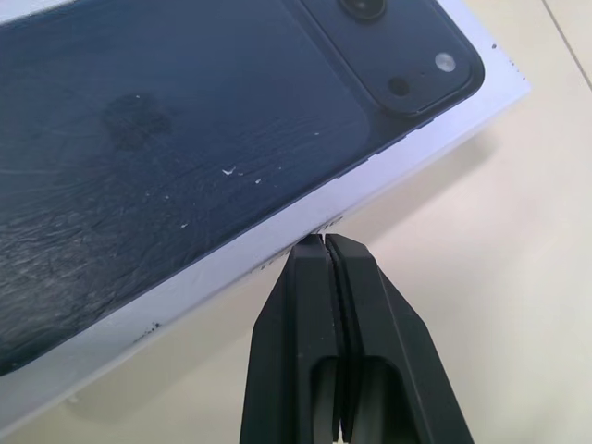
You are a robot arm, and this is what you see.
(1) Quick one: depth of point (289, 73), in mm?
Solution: 100 millimeters
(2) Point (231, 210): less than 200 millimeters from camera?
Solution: yes
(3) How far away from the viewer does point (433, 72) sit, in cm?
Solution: 11.0 centimeters
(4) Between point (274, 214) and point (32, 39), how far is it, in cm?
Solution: 7.7 centimeters
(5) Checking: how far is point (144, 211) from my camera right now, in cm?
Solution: 8.5 centimeters
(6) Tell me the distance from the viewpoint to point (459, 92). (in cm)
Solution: 11.0 centimeters
